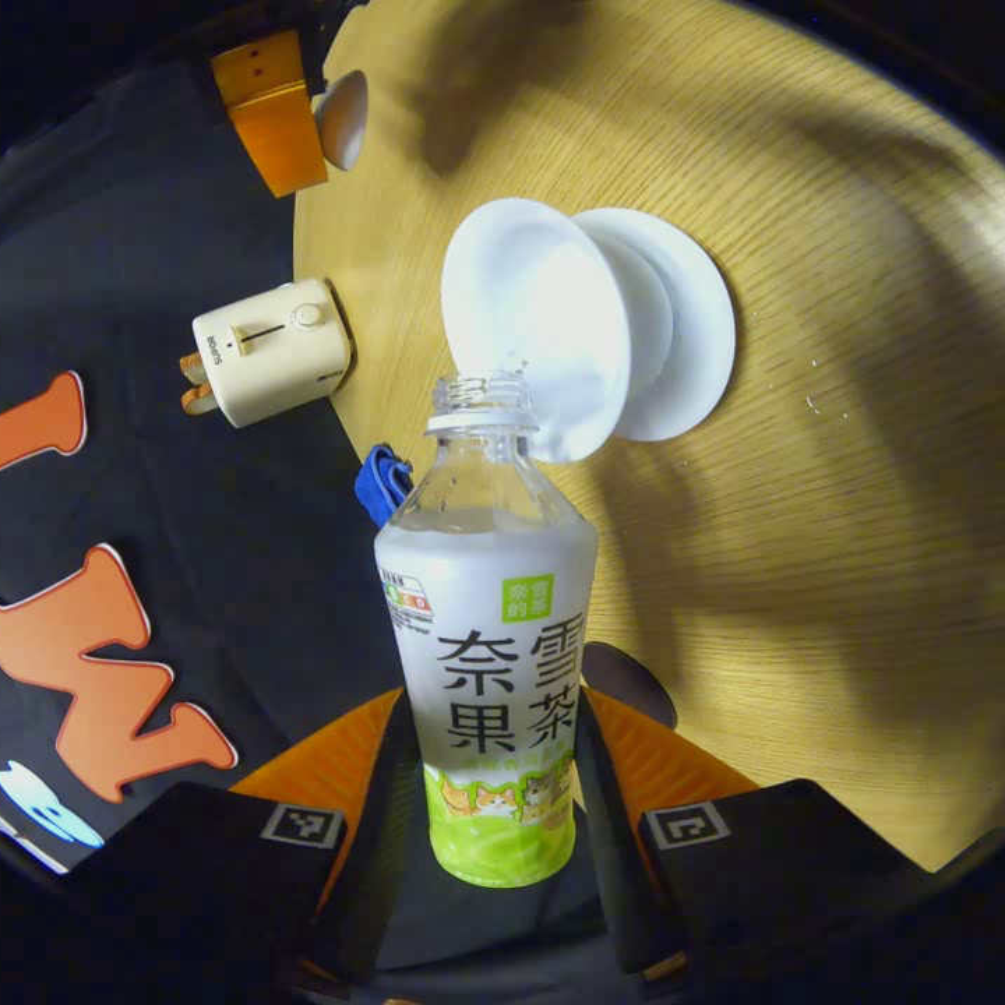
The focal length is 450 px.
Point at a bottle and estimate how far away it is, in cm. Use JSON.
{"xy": [489, 542], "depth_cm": 9.8}
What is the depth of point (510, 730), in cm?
10.5
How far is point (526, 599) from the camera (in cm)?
9.9
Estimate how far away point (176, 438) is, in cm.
49.4
